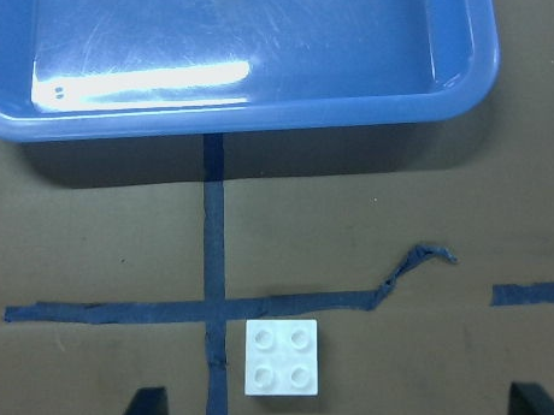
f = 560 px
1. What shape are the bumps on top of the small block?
They are round.
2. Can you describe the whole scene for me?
A shiny blue plastic tray sits at the top of a dull brownish-grey surface marked with strips of dark blue tape. Below it, a white block with four round studs rests beside the spot where two strips of tape cross. Dark tips, probably the gripper's fingers, poke in at the bottom corners.
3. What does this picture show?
It shows a white studded toy block and part of a blue plastic tray on a surface marked with blue tape, seen from above.
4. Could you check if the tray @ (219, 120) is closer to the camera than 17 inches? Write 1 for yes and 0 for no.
1
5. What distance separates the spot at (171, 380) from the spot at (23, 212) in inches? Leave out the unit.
4.5
